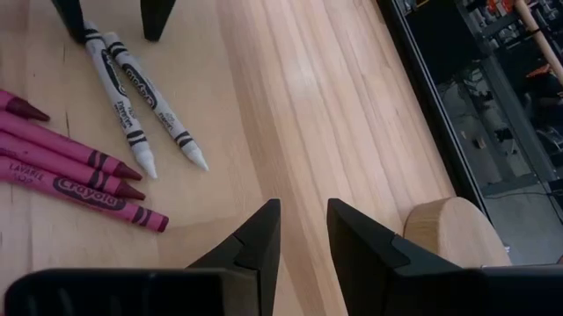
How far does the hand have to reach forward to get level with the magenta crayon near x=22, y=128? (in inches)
About 0.7 in along the axis.

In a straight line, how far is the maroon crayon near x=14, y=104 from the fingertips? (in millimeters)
129 mm in a straight line.

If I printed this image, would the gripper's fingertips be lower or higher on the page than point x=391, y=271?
In the image, the gripper's fingertips appear higher than point x=391, y=271.

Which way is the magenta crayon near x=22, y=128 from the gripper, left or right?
Left!

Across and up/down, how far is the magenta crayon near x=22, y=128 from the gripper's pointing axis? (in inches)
Shift 4.6 in to the left and 1.0 in up.

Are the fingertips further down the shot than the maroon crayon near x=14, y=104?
Yes.

